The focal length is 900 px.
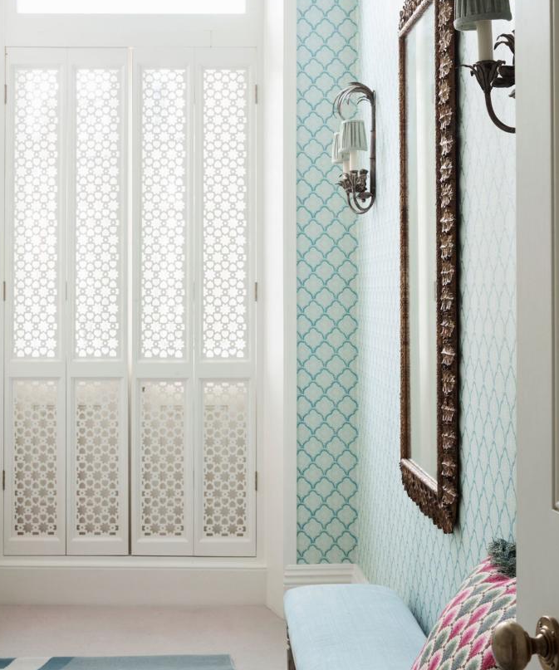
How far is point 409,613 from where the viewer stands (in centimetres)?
243

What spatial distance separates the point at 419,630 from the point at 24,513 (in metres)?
2.10

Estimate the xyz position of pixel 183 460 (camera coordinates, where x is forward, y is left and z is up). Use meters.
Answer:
(3.86, 0.42, -0.54)

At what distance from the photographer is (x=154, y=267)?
382cm

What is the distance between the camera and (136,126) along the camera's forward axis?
3.81m

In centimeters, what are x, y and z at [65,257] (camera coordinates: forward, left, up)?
(378, 91, 33)

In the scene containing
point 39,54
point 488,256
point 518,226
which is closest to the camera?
point 518,226

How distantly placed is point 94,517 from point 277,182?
1627 mm

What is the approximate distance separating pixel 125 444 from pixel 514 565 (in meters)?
2.39

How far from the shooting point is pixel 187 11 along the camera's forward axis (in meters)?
3.90

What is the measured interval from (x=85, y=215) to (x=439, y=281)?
204 centimetres

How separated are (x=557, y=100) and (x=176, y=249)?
304 centimetres

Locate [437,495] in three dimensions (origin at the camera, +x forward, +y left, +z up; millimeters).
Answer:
(2235, -388, -395)

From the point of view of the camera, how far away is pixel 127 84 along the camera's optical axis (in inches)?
151

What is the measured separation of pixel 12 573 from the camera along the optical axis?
12.4 ft

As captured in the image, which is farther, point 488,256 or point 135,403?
point 135,403

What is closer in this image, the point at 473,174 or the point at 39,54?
the point at 473,174

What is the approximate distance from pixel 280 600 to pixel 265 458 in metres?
0.59

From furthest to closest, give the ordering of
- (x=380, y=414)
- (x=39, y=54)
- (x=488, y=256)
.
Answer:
(x=39, y=54), (x=380, y=414), (x=488, y=256)

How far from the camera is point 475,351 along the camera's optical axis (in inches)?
78.0

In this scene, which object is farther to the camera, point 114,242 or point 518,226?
point 114,242

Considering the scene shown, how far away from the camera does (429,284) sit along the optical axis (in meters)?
2.36

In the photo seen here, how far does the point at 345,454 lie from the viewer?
356 centimetres
